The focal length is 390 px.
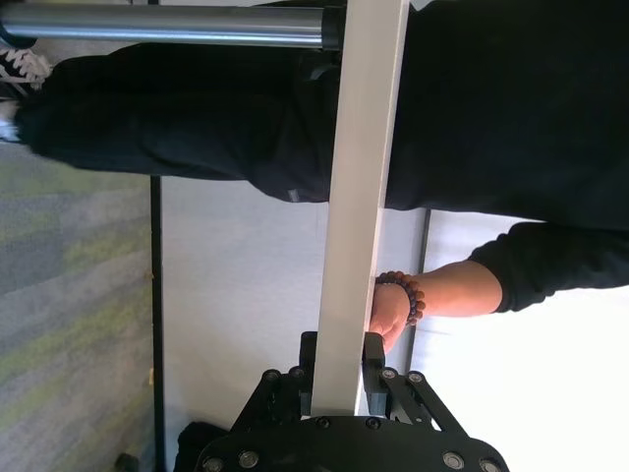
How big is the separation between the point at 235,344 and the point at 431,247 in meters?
0.81

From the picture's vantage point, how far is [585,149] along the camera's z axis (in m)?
0.51

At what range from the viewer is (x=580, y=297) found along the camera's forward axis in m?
1.17

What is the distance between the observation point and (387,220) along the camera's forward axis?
129.0cm

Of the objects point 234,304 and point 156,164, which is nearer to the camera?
point 156,164

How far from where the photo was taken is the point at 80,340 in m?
1.17

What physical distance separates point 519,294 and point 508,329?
0.70 metres

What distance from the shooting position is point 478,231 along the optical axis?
120.5 cm

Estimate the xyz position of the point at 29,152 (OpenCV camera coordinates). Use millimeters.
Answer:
(-703, -211, 948)

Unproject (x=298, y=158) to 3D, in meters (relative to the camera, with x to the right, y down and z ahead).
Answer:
(-0.026, -0.128, 0.626)

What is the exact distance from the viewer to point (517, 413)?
4.165 feet

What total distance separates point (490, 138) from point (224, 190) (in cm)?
101.7

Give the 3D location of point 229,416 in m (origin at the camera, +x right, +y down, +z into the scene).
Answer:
(-0.342, 0.718, 1.554)

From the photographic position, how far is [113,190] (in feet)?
4.08

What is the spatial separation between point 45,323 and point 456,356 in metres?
1.24

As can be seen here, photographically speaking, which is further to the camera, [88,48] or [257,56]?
[88,48]

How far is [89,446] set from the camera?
4.126ft

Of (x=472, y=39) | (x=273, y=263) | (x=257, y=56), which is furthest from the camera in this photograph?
(x=273, y=263)

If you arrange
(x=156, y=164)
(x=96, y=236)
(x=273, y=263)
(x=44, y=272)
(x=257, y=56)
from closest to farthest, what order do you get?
(x=257, y=56) < (x=156, y=164) < (x=44, y=272) < (x=96, y=236) < (x=273, y=263)

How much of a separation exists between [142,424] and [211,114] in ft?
4.60

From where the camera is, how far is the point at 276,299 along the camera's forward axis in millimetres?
1413

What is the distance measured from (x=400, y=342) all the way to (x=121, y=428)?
41.76 inches

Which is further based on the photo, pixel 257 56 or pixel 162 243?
pixel 162 243
